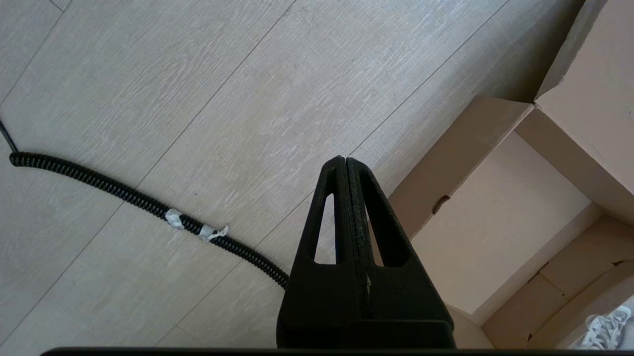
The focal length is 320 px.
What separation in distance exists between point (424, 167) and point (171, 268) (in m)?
0.463

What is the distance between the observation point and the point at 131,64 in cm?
43.4

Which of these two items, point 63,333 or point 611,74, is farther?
point 63,333

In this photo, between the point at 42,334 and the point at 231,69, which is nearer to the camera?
the point at 231,69

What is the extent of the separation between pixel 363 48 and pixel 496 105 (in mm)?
185

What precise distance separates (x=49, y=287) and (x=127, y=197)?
26.5 centimetres

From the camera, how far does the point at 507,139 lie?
0.481m

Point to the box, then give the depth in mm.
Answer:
(495,217), 533 mm

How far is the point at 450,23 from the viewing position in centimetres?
41.8

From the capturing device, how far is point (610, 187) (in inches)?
16.57

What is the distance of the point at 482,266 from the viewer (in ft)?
1.872

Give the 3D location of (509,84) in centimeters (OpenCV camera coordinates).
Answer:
(27.1, -14.1, 45.1)

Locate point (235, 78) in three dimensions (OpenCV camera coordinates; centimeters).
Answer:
(-11.4, -14.6, 44.3)

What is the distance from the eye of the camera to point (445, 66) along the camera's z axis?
0.440m

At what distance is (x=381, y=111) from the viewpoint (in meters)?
0.464

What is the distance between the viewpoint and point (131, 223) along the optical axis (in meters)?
0.532

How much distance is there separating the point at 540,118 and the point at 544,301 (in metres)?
0.362

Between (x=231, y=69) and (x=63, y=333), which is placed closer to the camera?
(x=231, y=69)
